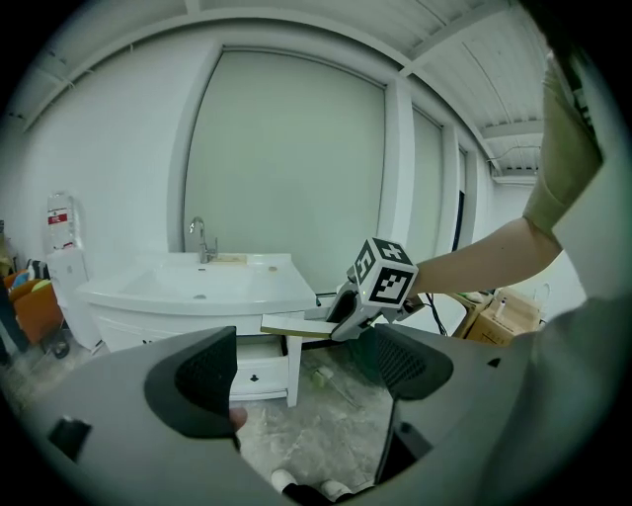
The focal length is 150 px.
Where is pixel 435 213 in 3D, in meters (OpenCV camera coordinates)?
(1.415, -0.462, 1.436)

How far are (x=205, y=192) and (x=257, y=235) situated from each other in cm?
44.8

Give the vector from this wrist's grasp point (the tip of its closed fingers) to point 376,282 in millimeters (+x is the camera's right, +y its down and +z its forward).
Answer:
(69, -17, 67)

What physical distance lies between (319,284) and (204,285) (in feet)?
2.691

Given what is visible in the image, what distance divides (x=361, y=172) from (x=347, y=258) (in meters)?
0.721

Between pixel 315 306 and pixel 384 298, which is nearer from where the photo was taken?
pixel 384 298

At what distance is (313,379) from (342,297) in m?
0.943

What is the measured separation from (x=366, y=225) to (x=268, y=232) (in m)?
0.802

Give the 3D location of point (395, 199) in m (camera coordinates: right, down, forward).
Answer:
(0.640, -0.432, 1.063)

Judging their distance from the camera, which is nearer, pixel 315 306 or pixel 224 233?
pixel 315 306

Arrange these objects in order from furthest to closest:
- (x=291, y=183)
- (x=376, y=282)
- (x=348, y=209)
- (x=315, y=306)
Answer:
(x=348, y=209) > (x=291, y=183) > (x=315, y=306) > (x=376, y=282)

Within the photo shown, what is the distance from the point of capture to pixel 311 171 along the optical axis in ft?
3.212

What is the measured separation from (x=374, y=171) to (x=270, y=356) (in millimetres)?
1497

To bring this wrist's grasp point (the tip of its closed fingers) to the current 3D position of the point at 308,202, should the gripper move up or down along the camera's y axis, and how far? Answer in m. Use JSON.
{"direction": "up", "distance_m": 0.418}

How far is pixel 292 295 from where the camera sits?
19.38 inches

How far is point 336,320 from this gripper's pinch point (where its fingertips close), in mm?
200

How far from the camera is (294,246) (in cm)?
107.3

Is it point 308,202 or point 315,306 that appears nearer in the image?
point 315,306

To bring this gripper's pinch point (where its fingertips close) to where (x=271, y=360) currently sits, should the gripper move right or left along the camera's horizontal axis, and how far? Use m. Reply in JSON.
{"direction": "left", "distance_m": 0.181}

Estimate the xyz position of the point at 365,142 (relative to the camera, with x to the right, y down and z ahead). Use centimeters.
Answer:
(42.5, -92.3, 104.2)

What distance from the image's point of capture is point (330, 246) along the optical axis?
116.0 centimetres

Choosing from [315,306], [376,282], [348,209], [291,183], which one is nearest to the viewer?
[376,282]

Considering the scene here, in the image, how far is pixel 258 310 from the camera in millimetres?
427

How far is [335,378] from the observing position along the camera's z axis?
2.853 ft

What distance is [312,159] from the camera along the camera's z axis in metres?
0.960

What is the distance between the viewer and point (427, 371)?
40mm

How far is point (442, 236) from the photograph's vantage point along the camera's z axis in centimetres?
146.1
